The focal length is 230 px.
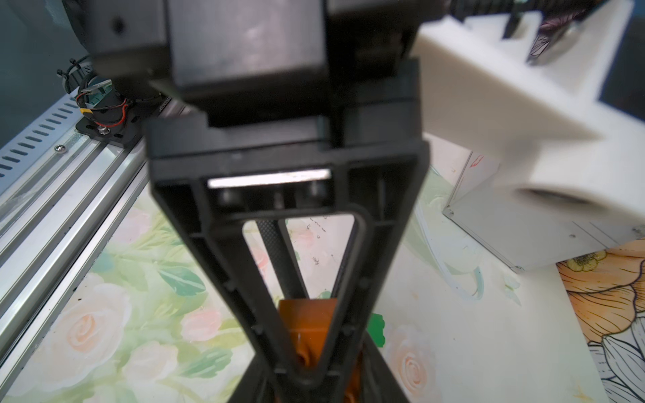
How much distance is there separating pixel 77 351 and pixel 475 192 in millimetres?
528

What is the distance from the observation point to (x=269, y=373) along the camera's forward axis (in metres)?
0.068

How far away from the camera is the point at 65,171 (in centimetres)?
27.4

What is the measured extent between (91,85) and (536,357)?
28.14 inches

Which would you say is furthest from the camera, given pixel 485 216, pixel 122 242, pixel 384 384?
pixel 485 216

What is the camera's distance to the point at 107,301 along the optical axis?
23.4cm

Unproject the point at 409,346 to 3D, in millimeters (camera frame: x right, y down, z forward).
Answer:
(120, 165, 294)

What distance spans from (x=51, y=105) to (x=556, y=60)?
501 millimetres

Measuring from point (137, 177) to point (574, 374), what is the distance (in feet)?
2.237

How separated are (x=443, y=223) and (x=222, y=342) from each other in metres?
0.389

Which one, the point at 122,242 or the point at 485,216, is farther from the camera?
the point at 485,216

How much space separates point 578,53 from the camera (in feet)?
0.205

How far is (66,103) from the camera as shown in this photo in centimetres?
31.1

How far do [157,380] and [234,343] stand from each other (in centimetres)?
7.2

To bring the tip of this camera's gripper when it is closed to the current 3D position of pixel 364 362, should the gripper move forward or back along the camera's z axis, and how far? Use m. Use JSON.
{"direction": "back", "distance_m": 0.020}

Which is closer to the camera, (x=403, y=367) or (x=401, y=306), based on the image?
(x=403, y=367)

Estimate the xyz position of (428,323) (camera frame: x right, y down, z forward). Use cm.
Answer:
(15.6, 14.8, 31.5)

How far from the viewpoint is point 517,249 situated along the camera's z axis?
1.225 feet

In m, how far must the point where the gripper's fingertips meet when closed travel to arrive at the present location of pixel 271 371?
0.031

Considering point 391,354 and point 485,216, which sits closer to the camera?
point 391,354

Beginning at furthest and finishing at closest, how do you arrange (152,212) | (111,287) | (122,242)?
1. (152,212)
2. (122,242)
3. (111,287)

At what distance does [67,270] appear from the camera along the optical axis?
235 mm

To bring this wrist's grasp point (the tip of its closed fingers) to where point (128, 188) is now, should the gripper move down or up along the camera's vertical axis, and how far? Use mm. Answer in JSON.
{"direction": "up", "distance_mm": 76}

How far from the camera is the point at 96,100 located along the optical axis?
0.985 feet

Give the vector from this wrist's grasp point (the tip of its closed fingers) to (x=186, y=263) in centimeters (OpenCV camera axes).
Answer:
(-15.5, 0.9, 17.4)

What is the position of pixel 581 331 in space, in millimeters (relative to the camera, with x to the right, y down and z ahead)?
(444, 189, 378)

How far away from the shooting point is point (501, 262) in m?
0.403
